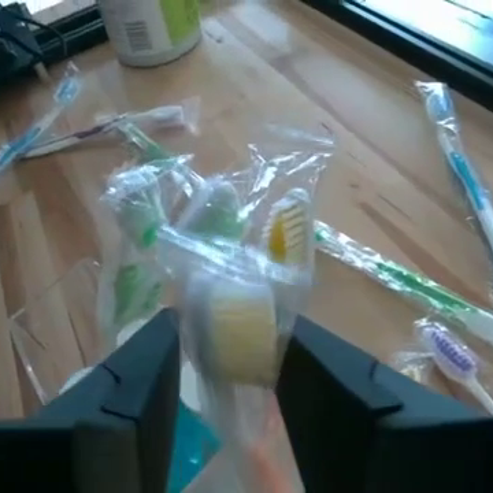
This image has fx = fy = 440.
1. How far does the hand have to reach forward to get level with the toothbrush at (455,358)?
Still 10.5 cm.
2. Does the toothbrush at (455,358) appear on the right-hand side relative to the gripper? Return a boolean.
True
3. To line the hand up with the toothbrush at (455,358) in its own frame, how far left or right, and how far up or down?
You'd move 13.3 cm to the right and 8.4 cm down.
